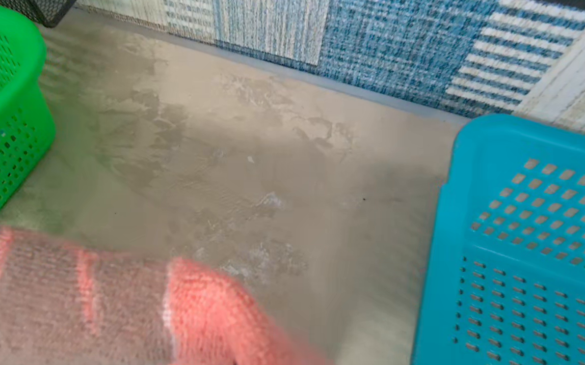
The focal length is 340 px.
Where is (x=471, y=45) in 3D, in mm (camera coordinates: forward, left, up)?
(346, -165, 121)

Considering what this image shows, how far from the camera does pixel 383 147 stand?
352 millimetres

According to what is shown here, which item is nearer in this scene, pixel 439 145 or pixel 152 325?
pixel 152 325

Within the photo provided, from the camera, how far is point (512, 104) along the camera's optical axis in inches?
15.03

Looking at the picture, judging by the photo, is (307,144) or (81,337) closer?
(81,337)

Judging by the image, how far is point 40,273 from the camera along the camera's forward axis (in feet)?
0.31

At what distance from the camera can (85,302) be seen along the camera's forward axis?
92 millimetres

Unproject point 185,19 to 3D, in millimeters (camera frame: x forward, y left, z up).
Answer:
(411, 132, 187)

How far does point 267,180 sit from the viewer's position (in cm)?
32.4

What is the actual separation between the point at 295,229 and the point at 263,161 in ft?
0.24

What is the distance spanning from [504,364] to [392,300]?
0.273 ft

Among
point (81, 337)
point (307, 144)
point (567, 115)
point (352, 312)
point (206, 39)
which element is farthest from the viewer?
point (206, 39)

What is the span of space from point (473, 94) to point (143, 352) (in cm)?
39.5

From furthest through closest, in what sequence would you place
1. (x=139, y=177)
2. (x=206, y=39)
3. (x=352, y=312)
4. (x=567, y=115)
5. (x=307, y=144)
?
(x=206, y=39) > (x=567, y=115) > (x=307, y=144) > (x=139, y=177) > (x=352, y=312)

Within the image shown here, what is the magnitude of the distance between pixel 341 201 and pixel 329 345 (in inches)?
4.56

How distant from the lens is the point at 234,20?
15.53 inches

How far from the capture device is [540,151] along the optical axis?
0.778ft

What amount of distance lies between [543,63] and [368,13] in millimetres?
163

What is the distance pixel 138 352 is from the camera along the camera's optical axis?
0.09 metres

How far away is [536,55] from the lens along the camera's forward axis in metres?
0.34

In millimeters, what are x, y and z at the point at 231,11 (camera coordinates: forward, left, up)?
(388, 71, 182)

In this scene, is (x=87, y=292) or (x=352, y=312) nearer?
(x=87, y=292)

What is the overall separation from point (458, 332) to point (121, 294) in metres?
0.26
